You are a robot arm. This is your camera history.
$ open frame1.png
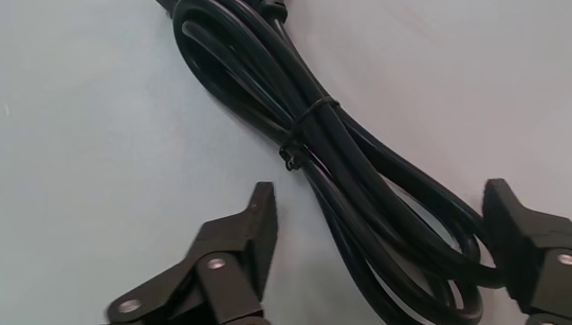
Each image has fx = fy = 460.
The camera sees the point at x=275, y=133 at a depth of 20.0 cm.
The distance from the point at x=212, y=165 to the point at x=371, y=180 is 8.8 cm.
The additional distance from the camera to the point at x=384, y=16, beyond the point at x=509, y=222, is 10.4 cm.
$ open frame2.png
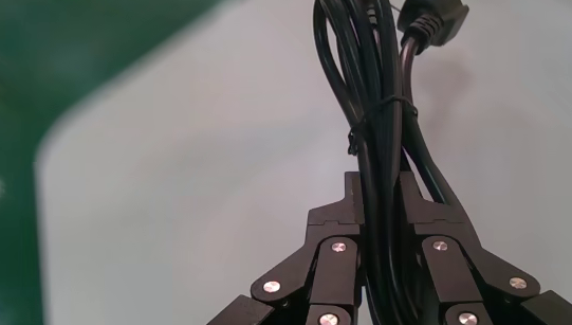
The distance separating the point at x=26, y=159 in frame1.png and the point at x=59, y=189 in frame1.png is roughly 2.9 cm.
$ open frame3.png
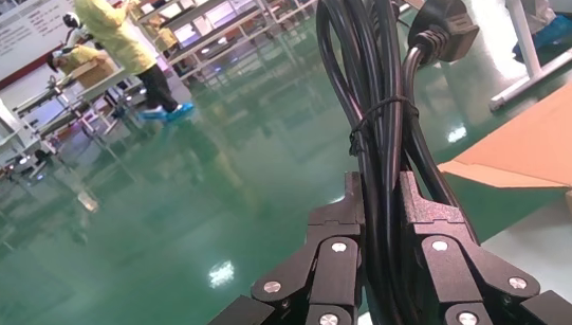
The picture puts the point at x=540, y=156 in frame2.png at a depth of 24.2 cm.
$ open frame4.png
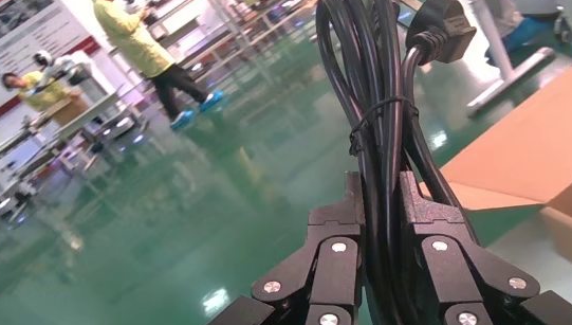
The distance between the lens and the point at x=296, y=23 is 550.5 cm.
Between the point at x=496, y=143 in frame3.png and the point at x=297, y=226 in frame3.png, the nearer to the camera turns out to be the point at x=496, y=143 in frame3.png.
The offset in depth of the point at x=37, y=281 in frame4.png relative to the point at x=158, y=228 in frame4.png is 51.9 cm.
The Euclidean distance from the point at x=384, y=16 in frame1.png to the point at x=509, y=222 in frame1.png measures 14.0 cm.
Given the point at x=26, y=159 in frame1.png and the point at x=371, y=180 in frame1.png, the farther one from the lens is the point at x=26, y=159 in frame1.png.
